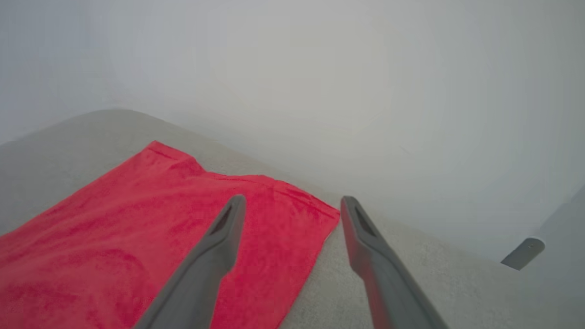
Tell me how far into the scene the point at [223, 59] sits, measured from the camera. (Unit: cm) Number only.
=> 53.9
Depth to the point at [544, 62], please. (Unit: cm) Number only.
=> 31.4
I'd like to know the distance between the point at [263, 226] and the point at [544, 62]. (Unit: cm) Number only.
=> 43.1
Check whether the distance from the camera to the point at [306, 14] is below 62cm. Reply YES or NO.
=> YES.
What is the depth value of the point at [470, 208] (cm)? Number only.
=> 46.6
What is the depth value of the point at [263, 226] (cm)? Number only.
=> 30.8
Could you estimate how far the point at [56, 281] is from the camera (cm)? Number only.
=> 23.5
